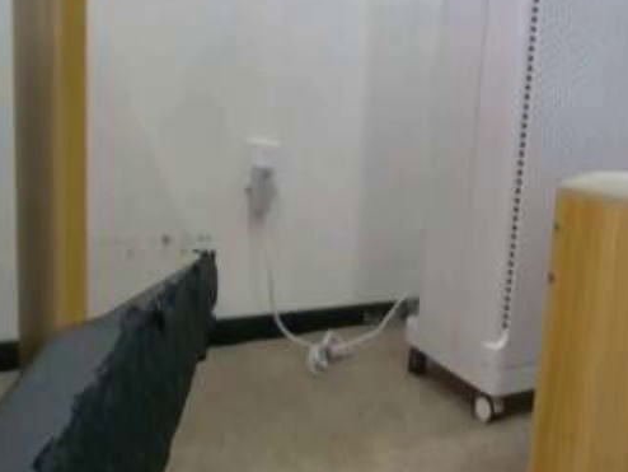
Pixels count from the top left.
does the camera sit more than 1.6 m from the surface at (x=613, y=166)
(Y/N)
N
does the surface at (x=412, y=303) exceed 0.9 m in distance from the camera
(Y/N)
Y
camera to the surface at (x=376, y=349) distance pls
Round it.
About 1.6 m from the camera.
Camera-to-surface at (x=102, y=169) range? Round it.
It's about 1.4 m away.
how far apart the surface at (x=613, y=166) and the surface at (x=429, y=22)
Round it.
Looks like 0.7 m.
